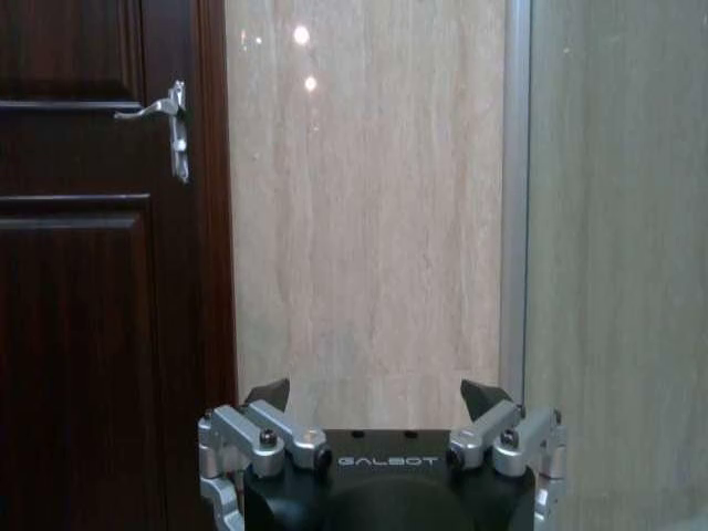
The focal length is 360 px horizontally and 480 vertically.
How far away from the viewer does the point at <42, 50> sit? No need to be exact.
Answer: The camera is 68 centimeters from the point at <42, 50>.
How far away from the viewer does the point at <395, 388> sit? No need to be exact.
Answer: The camera is 66 centimeters from the point at <395, 388>.
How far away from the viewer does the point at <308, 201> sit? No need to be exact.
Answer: The camera is 63 centimeters from the point at <308, 201>.
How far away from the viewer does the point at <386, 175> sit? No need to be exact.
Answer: The camera is 64 centimeters from the point at <386, 175>.
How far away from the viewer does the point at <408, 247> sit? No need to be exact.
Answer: The camera is 65 centimeters from the point at <408, 247>.
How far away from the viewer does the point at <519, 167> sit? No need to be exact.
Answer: The camera is 62 centimeters from the point at <519, 167>.
